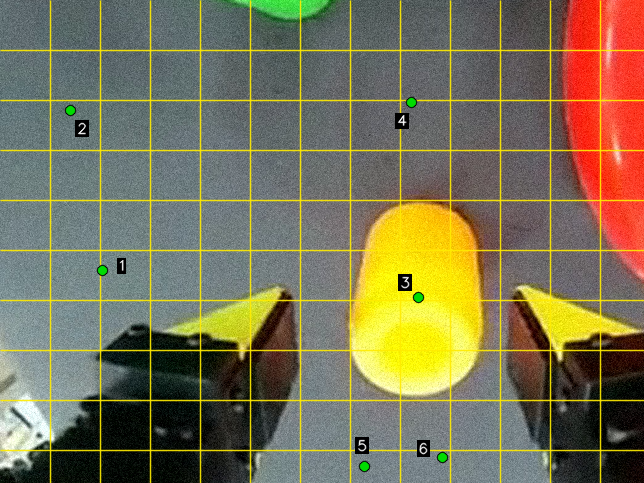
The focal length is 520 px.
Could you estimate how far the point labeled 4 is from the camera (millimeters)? 135mm
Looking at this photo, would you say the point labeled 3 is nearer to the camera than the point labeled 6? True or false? True
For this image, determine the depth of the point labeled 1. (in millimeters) 180mm
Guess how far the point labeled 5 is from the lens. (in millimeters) 186mm
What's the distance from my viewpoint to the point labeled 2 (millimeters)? 162mm
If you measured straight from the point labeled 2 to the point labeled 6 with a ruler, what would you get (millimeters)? 176mm
